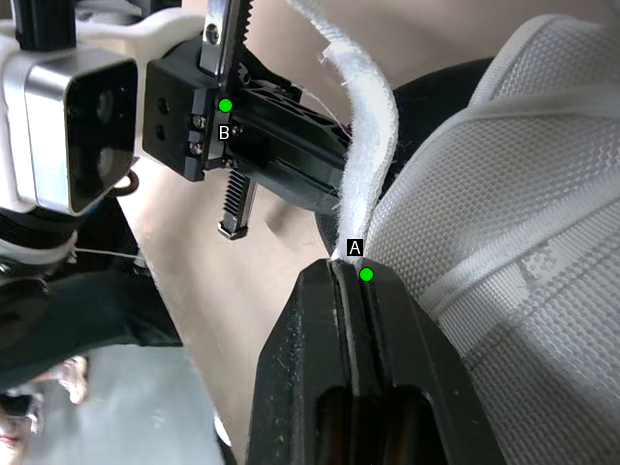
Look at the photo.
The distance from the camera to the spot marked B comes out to 132 millimetres.
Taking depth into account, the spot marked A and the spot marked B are 84 millimetres apart.
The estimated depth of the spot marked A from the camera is 86 millimetres.
